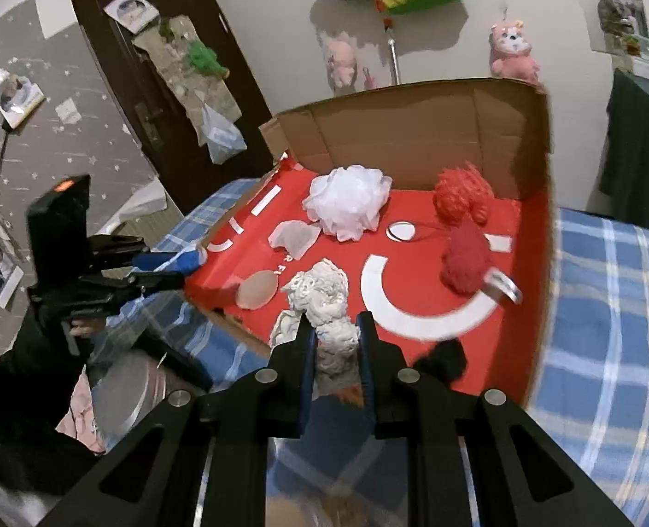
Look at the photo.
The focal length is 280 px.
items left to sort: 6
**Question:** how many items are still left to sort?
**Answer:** 6 items left

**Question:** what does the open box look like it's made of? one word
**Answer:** Cardboard

**Question:** Quick one: depth of the white fluffy wad @ (328, 304)? In centimeters, please.
**Answer:** 10.4

**Question:** depth of the spot at (478, 153)
In centimeters, please.
**Answer:** 25.1

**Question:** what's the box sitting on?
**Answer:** It's sitting on a blue and white plaid cloth.

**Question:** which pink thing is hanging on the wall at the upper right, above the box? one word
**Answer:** Toy

